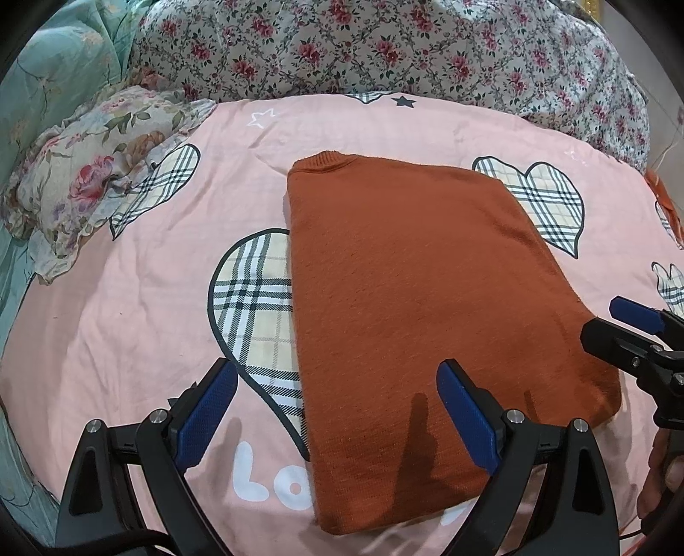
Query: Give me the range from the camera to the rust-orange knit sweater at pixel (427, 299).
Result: 16.4cm
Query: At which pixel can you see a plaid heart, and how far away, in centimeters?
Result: (252, 299), 20.9cm
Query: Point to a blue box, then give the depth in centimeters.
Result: I don't see any blue box in this image.
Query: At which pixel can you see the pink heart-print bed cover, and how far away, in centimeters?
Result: (128, 308), 20.2cm
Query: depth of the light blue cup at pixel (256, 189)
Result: I don't see any light blue cup in this image.
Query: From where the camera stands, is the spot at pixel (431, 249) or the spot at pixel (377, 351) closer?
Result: The spot at pixel (377, 351)
